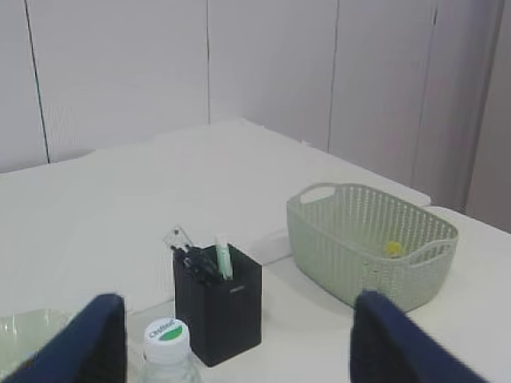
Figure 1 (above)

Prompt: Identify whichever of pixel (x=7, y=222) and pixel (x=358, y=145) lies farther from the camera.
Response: pixel (x=358, y=145)

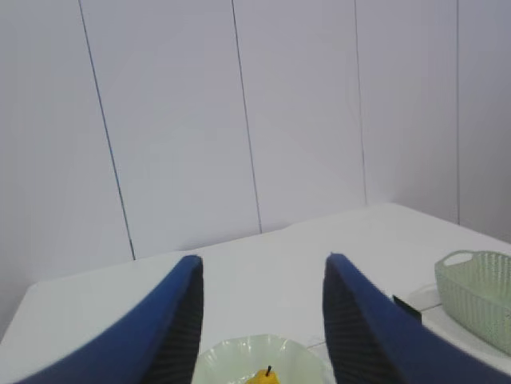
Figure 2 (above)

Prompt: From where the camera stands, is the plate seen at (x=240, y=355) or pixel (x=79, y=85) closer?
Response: plate seen at (x=240, y=355)

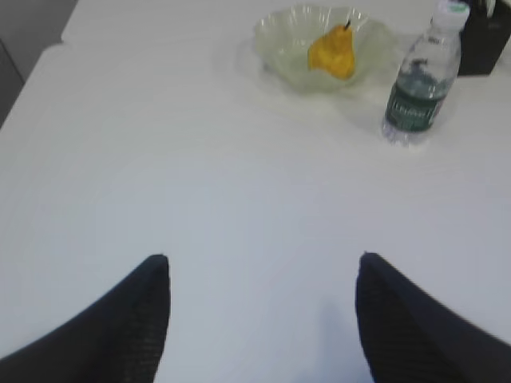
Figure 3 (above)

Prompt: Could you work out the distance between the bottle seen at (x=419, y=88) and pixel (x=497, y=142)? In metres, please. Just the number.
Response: 0.160

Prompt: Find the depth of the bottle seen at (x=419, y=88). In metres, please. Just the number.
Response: 0.439

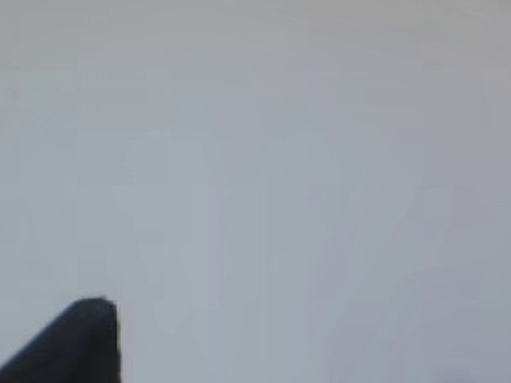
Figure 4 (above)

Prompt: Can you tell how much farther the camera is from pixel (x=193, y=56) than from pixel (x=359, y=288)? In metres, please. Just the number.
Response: 0.077

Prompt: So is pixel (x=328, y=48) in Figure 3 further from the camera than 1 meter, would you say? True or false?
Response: false

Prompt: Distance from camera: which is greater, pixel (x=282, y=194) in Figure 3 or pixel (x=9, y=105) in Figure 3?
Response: pixel (x=9, y=105) in Figure 3

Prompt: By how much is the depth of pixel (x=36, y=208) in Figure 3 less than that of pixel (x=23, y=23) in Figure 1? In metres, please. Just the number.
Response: 0.637

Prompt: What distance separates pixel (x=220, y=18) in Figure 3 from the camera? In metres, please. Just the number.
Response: 0.731

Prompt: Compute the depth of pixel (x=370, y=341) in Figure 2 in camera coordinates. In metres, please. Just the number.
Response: 0.078

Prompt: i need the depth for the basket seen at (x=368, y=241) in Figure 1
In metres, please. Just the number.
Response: 0.866

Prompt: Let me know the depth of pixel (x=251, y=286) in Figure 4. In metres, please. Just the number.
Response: 0.379

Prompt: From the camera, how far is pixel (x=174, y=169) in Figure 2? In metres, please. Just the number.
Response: 1.150

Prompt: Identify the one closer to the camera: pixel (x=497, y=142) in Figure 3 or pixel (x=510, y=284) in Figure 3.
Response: pixel (x=510, y=284) in Figure 3

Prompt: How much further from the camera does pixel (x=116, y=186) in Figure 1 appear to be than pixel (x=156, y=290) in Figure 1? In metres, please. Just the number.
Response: 0.310

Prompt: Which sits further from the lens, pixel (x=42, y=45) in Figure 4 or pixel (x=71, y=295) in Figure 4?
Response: pixel (x=42, y=45) in Figure 4

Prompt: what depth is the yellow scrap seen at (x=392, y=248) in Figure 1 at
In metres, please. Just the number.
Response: 0.817

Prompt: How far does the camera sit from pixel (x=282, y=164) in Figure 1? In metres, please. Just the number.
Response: 1.189

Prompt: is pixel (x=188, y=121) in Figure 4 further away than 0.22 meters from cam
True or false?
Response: true

